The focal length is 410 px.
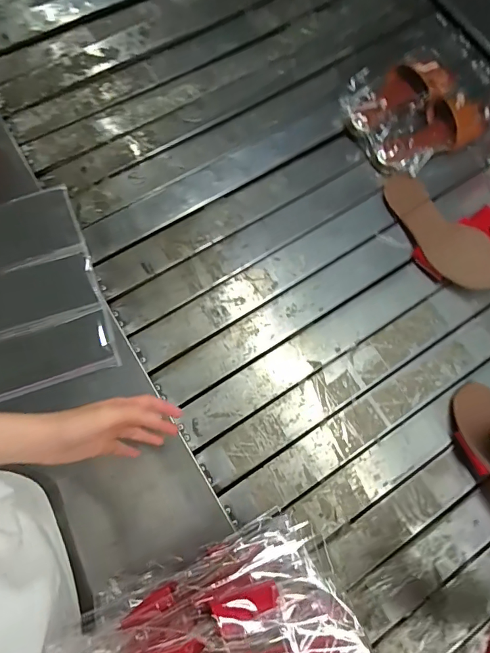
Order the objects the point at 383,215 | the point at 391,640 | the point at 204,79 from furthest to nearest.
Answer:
1. the point at 204,79
2. the point at 383,215
3. the point at 391,640

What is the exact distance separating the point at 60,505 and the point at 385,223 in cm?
66.1

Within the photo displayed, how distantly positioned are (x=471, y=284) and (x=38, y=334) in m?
0.665

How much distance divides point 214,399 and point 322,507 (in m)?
0.217

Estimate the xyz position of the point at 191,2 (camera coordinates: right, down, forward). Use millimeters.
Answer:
(-108, -656, 819)

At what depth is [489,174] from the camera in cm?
72.5

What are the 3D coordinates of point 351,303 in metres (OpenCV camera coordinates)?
(0.174, -0.037, 0.661)

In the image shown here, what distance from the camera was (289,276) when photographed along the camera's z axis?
0.662m

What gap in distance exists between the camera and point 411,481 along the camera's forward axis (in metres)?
0.592

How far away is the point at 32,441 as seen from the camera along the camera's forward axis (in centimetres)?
37.0

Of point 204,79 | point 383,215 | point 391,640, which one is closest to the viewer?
point 391,640

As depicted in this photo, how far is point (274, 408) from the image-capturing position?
0.608 m

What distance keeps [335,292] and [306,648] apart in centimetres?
47.8

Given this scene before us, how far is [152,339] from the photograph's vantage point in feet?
2.029

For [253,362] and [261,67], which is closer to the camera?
[253,362]

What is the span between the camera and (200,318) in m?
0.635

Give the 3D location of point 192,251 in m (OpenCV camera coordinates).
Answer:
(-0.086, -0.123, 0.666)

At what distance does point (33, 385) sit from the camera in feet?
1.878

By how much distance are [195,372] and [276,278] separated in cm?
20.2

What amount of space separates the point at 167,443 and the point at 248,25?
2.656 feet

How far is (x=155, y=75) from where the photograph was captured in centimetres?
75.8

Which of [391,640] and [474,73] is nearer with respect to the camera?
[391,640]

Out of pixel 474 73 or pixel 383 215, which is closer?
pixel 383 215
